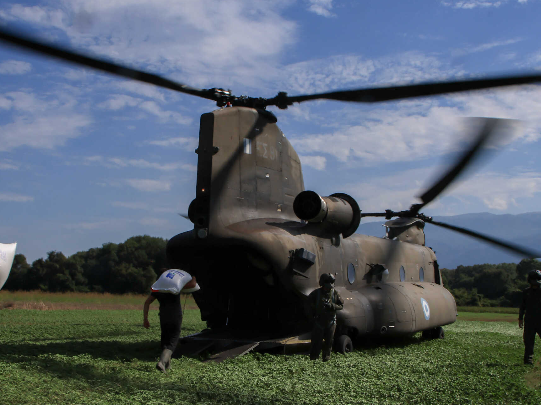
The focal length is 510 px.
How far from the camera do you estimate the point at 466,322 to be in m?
22.3

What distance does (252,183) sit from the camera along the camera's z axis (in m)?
9.04

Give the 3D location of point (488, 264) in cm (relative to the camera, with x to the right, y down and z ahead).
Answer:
(2412, 694, 5751)

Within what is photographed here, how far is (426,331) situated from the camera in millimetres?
13898

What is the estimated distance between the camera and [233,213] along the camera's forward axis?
8526mm

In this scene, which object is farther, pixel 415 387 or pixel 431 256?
pixel 431 256

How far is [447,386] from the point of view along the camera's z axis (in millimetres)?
6128

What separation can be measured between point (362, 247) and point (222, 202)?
14.1 ft

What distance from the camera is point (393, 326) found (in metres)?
10.3

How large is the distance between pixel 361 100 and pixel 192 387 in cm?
454

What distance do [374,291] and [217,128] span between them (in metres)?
4.67

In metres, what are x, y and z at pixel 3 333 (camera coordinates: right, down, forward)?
(-5.60, 2.76, 10.30)

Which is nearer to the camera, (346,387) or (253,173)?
(346,387)

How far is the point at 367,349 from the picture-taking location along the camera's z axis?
1031 centimetres

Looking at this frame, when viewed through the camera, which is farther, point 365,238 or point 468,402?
point 365,238

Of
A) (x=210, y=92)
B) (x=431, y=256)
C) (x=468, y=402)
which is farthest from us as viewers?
(x=431, y=256)

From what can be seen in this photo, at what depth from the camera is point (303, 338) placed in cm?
872

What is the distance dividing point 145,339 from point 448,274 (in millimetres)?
65285

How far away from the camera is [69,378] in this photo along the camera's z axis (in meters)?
5.73

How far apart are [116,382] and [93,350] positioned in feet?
8.86

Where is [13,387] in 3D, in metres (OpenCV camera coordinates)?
(-2.65, 1.91, 5.04)

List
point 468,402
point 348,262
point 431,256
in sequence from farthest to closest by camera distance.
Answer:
point 431,256
point 348,262
point 468,402

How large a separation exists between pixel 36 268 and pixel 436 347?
39.7 m
